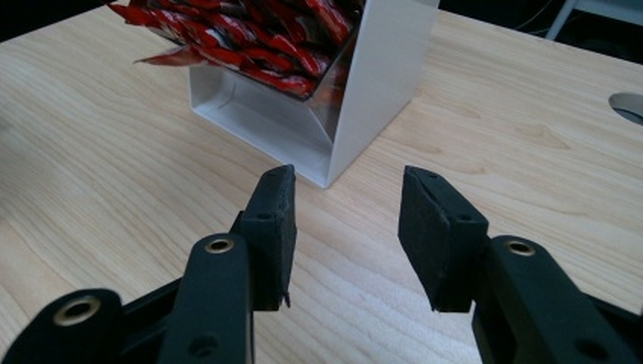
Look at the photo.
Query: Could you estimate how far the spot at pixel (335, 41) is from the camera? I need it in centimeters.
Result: 16.0
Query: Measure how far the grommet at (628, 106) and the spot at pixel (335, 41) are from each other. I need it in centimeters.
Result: 30.6
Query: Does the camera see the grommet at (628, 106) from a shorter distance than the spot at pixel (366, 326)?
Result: no
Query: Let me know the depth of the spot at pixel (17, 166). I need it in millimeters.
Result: 229
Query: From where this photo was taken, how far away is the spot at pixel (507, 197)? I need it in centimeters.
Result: 21.7
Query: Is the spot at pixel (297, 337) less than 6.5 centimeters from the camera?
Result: no
